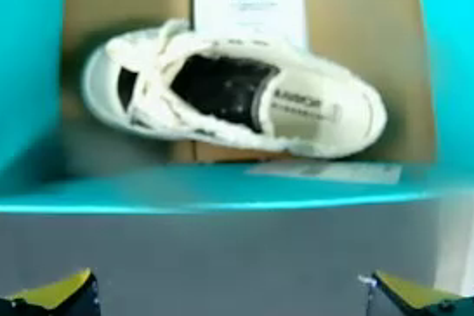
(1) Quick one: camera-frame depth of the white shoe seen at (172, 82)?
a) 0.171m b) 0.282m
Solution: b) 0.282m
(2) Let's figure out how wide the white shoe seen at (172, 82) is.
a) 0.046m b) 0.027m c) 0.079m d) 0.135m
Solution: c) 0.079m
